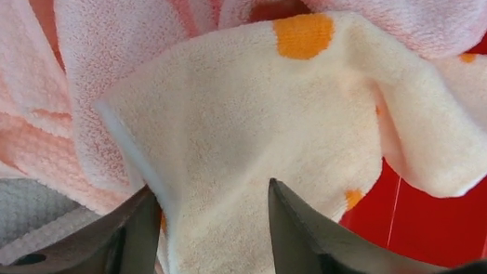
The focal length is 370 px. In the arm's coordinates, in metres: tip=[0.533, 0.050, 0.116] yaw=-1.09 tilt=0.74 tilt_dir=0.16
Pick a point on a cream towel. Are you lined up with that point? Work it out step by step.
Cream towel: pixel (301, 99)
Going straight down, the gripper lands at: (210, 187)
Gap right in the picture ≈ 0.048 m
Gap up in the picture ≈ 0.035 m
Picture right, in the arm's axes = (cos(yaw), sin(yaw)) = (cos(-1.09), sin(-1.09)) = (0.462, -0.887)
Picture up, in the arm's axes = (-sin(yaw), cos(yaw)) = (0.887, 0.462)
Move = gap right * picture right + gap up * picture up = 0.048 * (0.462, -0.887) + 0.035 * (0.887, 0.462) = (0.053, -0.026) m
Target = tip + move = (0.533, 0.050) + (0.053, -0.026) = (0.586, 0.024) m
Distance to move = sqrt(0.053^2 + (-0.026)^2) = 0.059 m
Lined up (within 0.02 m)? 0.059 >= 0.02, so no
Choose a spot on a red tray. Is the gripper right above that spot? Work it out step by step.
Red tray: pixel (448, 232)
Going straight down, the gripper lands at: (210, 187)
Gap right in the picture ≈ 0.185 m
Gap up in the picture ≈ -0.064 m
Picture right, in the arm's axes = (cos(yaw), sin(yaw)) = (cos(-1.09), sin(-1.09)) = (0.462, -0.887)
Picture up, in the arm's axes = (-sin(yaw), cos(yaw)) = (0.887, 0.462)
Move = gap right * picture right + gap up * picture up = 0.185 * (0.462, -0.887) + (-0.064) * (0.887, 0.462) = (0.029, -0.194) m
Target = tip + move = (0.533, 0.050) + (0.029, -0.194) = (0.562, -0.144) m
Distance to move = sqrt(0.029^2 + (-0.194)^2) = 0.196 m
Lined up (within 0.02 m)? 0.196 >= 0.02, so no
